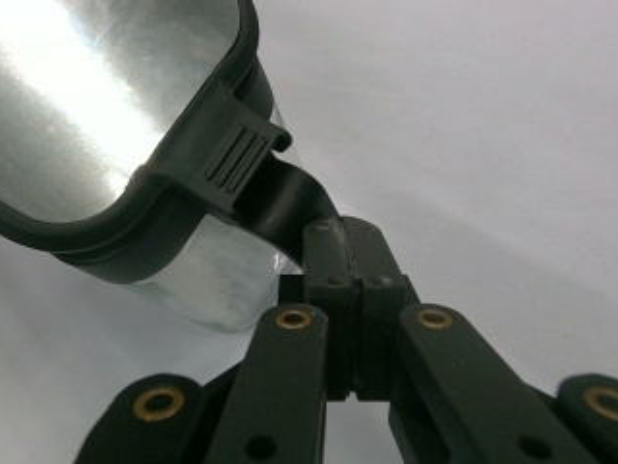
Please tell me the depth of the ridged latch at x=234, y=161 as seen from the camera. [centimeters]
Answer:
approx. 9 cm
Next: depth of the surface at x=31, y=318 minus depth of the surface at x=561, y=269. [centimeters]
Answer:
approx. 5 cm
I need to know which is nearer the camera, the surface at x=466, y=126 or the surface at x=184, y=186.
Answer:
the surface at x=184, y=186
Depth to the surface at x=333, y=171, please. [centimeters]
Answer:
approx. 19 cm
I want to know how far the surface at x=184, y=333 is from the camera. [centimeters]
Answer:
approx. 17 cm
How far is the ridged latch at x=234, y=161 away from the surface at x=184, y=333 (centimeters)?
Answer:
approx. 11 cm
